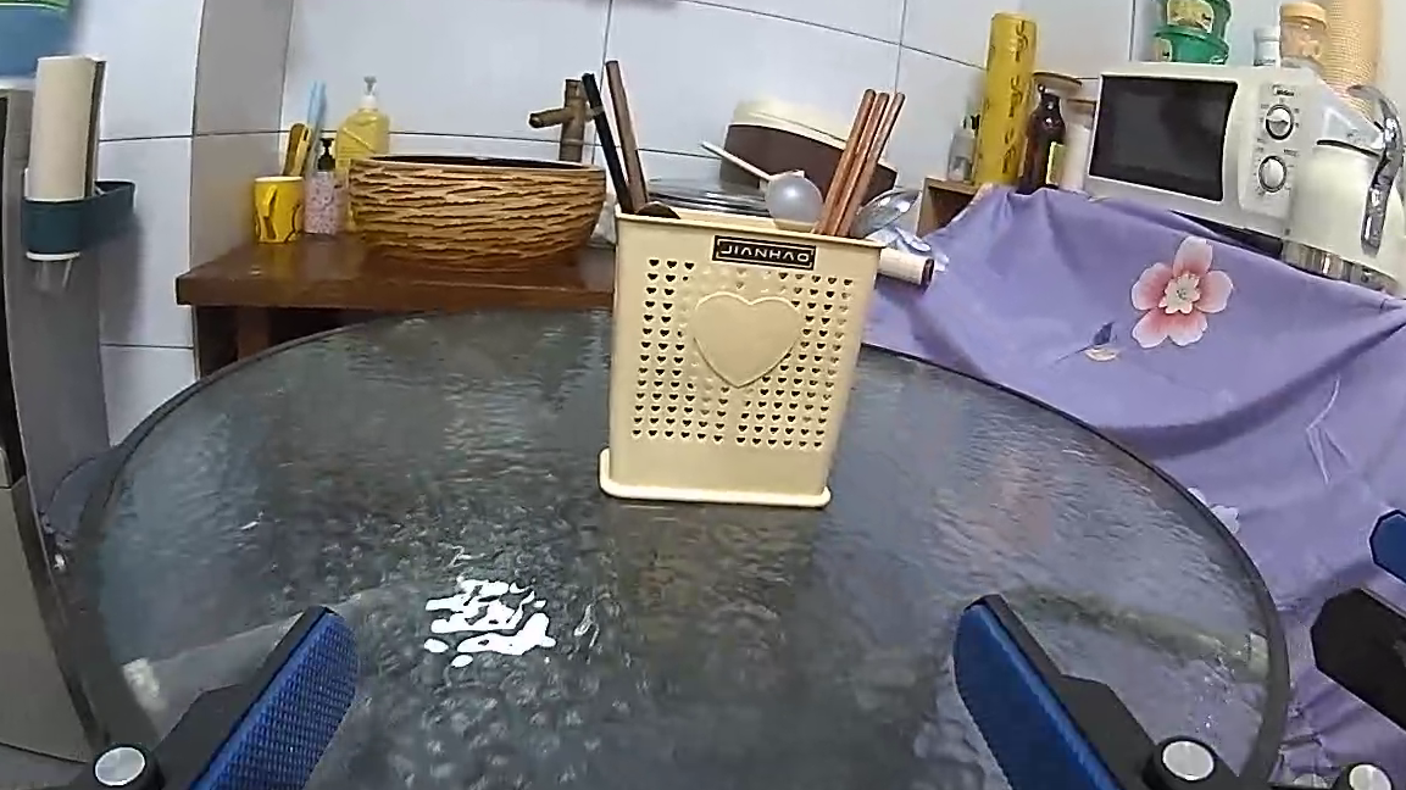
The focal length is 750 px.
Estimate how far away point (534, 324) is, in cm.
76.9
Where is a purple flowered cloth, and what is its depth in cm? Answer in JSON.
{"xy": [1156, 367], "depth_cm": 78.2}
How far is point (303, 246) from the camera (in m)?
1.075
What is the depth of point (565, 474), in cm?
44.2
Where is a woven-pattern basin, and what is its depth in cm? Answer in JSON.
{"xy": [417, 207], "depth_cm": 91.1}
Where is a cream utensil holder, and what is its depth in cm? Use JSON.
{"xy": [735, 317], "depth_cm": 38.6}
